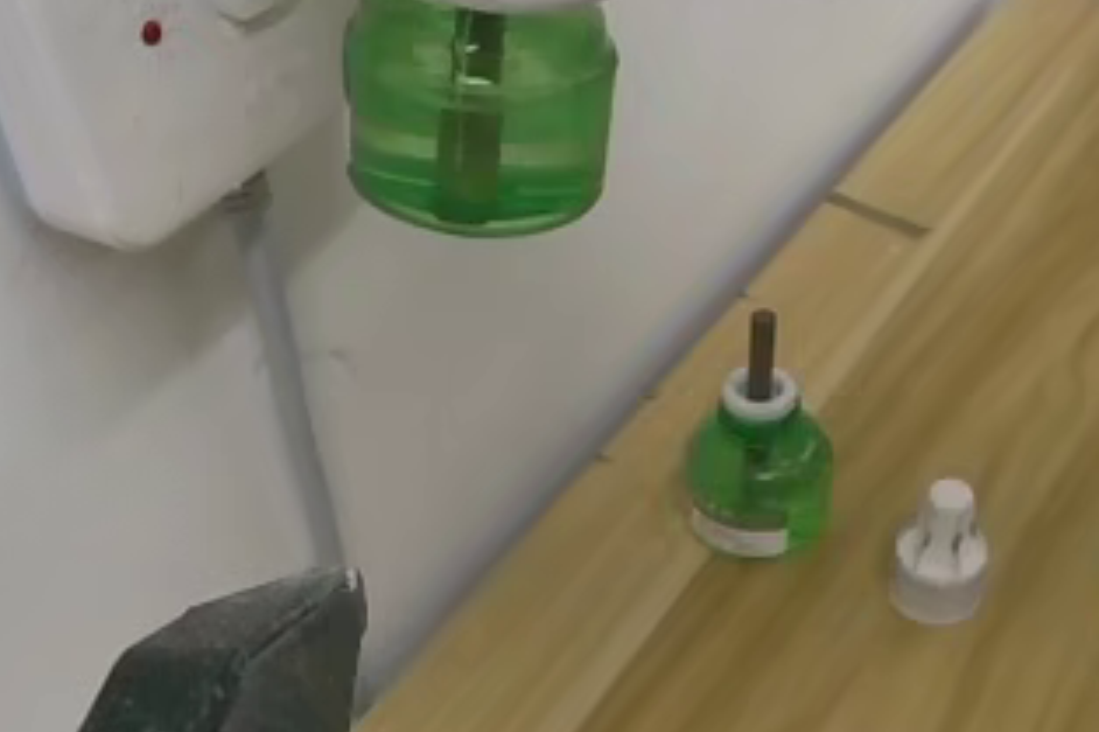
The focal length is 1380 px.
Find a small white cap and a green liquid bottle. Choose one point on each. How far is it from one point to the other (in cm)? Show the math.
Small white cap: pixel (943, 544), depth: about 38.5 cm
Green liquid bottle: pixel (757, 464), depth: about 38.8 cm
Gap in the image plane: about 5.6 cm
Depth gap = 38.8 - 38.5 = 0.3 cm
Total distance = sqrt(gap in the image plane^2 + depth gap^2) = sqrt(5.6^2 + 0.3^2) = 5.6 cm
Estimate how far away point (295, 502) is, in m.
0.39
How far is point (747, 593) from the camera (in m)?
0.41
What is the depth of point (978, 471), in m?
0.44
